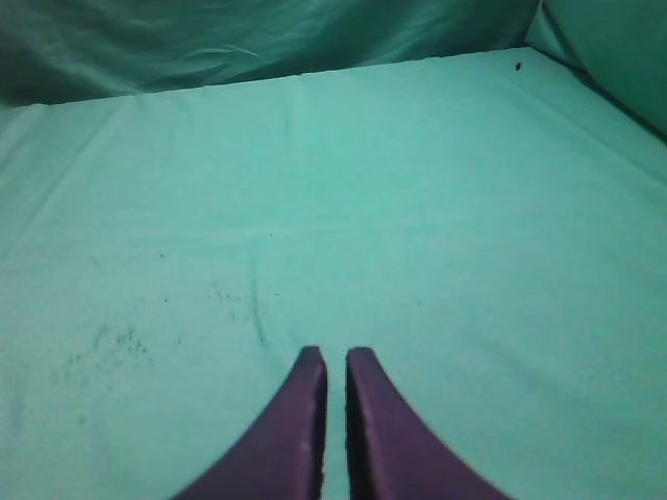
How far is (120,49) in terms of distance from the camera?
2.302ft

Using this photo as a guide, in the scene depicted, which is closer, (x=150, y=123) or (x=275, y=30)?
(x=150, y=123)

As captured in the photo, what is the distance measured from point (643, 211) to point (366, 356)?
13.63 inches

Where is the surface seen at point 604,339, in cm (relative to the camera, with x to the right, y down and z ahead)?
(15.1, 6.0, 29.0)

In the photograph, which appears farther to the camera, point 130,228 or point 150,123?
point 150,123

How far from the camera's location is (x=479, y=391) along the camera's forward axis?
0.272m

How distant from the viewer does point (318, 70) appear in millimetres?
711

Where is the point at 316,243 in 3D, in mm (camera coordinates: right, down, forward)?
(-15, 9, 388)

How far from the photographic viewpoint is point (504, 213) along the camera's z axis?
15.43 inches

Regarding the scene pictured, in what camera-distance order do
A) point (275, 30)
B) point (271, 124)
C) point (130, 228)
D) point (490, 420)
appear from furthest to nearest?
1. point (275, 30)
2. point (271, 124)
3. point (130, 228)
4. point (490, 420)

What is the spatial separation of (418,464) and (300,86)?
0.614 m

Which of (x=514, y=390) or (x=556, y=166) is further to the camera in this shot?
(x=556, y=166)

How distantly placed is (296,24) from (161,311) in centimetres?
47.0

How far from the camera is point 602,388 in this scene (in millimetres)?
265

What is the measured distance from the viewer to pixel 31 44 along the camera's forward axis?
693 millimetres

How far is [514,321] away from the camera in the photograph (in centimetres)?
30.6

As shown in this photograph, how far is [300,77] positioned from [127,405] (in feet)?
1.607

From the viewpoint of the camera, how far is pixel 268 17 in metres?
0.674

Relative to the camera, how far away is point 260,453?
7.3 cm

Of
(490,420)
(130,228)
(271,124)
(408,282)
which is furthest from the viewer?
(271,124)

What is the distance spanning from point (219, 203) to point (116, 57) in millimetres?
390

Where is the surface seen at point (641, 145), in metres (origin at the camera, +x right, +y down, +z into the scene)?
(0.265, -0.075, 0.448)

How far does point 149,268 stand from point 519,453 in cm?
28.0
